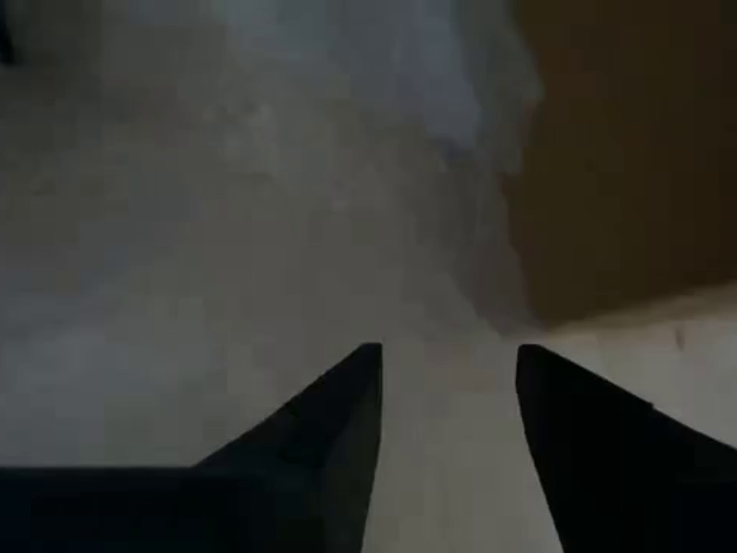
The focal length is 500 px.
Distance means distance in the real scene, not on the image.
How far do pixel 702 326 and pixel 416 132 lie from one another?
196 millimetres

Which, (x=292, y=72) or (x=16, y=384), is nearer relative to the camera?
(x=16, y=384)

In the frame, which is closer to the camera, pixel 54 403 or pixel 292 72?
pixel 54 403

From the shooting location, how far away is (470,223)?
0.771 ft

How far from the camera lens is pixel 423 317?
21.4cm

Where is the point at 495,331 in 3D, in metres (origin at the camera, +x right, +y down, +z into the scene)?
(0.058, 0.025, 0.224)

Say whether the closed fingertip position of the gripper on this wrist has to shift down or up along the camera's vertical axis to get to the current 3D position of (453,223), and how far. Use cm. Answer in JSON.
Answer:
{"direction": "up", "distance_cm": 4.4}

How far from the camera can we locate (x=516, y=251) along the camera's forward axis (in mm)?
240

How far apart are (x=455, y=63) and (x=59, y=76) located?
0.178 meters

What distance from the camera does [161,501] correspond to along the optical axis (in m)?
0.035

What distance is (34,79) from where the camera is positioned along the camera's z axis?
189 mm

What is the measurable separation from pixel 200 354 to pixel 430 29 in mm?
198

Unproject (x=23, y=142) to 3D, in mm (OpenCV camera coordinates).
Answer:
(-121, -47, 182)

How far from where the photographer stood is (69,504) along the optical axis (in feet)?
0.118

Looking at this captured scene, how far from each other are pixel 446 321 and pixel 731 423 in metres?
0.180

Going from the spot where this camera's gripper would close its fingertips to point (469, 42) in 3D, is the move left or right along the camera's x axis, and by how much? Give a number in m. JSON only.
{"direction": "right", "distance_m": 0.037}

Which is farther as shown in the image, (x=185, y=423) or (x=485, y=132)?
(x=485, y=132)

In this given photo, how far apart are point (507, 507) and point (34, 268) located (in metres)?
0.198

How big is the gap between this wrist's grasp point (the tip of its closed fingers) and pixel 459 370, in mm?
109

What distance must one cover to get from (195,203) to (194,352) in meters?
0.057

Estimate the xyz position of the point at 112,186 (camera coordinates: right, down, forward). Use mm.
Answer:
(-93, -33, 188)

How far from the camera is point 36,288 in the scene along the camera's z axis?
17.1cm

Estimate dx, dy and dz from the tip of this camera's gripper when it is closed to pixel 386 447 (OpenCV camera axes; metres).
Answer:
(-0.011, 0.048, 0.086)

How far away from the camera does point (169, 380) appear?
0.579 ft

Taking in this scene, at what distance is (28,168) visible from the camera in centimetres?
18.0
